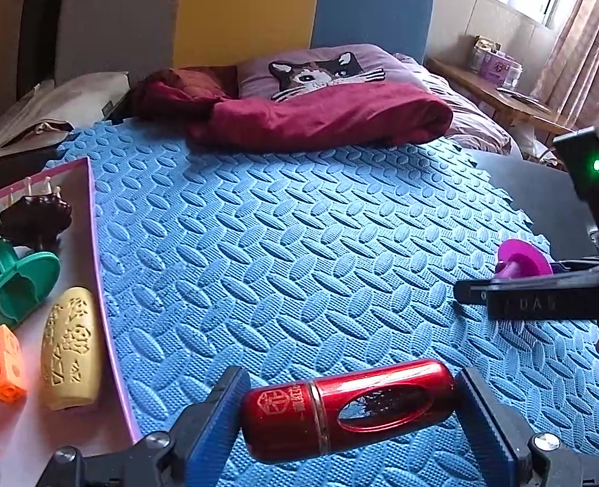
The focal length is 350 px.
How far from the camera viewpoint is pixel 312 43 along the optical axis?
86.6 cm

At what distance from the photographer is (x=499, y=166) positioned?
0.50m

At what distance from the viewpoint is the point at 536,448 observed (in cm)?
5.7

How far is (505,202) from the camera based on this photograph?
0.38 m

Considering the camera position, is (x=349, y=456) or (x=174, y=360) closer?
(x=349, y=456)

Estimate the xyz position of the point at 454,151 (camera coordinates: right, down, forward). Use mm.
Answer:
(227, -144, 470)

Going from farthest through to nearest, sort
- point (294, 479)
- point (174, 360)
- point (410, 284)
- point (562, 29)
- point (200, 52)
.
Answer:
point (562, 29) → point (200, 52) → point (410, 284) → point (174, 360) → point (294, 479)

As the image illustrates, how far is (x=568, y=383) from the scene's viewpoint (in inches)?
7.40

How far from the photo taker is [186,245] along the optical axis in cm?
25.0

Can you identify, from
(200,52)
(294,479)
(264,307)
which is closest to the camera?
(294,479)

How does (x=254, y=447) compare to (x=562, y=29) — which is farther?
(x=562, y=29)

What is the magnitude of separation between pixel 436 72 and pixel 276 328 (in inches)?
51.47

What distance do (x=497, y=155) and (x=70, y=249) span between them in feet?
2.14

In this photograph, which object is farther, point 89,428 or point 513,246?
point 513,246

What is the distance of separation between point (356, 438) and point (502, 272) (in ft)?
0.63

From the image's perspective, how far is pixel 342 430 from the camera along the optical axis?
0.09 metres

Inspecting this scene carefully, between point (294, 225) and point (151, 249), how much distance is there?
11.5cm

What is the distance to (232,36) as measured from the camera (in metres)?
0.81

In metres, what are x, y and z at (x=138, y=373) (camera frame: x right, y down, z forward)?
(-0.094, 0.070, 0.172)

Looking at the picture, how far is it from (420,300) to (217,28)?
0.90m

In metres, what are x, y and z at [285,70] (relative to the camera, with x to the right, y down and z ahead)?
(-0.045, -0.414, 0.753)

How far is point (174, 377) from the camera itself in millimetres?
173

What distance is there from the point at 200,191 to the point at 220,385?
23.2 centimetres
